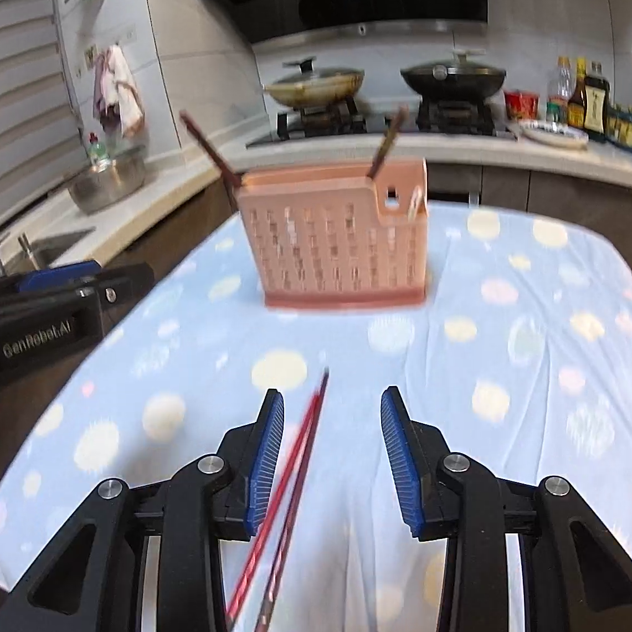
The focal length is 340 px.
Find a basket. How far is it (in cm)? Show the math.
Location: (337, 238)
Edges: (249, 241), (426, 231)
Span in pixels = sqrt((426 - 249)^2 + (241 - 231)^2) = 177 px
Physical span: about 17.6 cm
Distance from the camera = focal length * physical span / span in pixels = 340 * 17.6 / 177 = 33.8 cm
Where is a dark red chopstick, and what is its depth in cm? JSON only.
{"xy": [269, 598], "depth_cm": 16.4}
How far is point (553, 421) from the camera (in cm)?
23.2
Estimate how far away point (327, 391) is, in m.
0.294
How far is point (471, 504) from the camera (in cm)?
6.3
